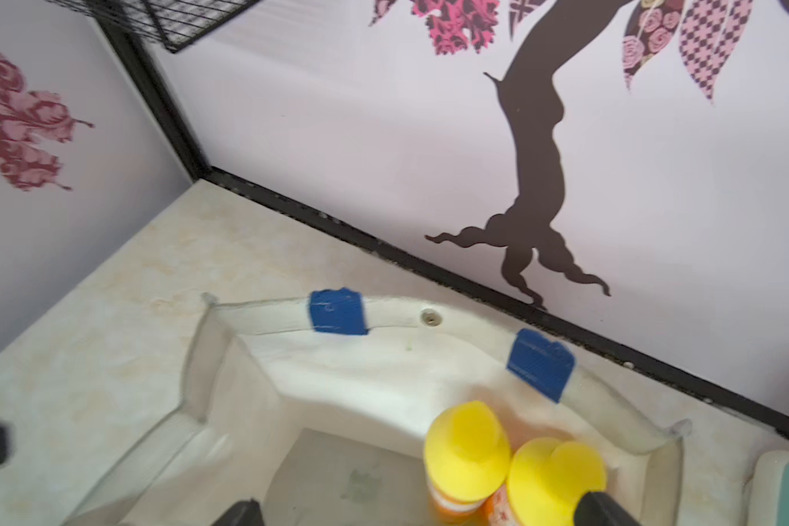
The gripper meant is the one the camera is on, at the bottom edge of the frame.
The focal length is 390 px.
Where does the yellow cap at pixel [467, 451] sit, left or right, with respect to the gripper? right
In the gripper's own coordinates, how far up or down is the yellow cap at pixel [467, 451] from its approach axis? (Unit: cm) down 7.2
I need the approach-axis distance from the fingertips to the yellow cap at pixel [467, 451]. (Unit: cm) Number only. 9.0
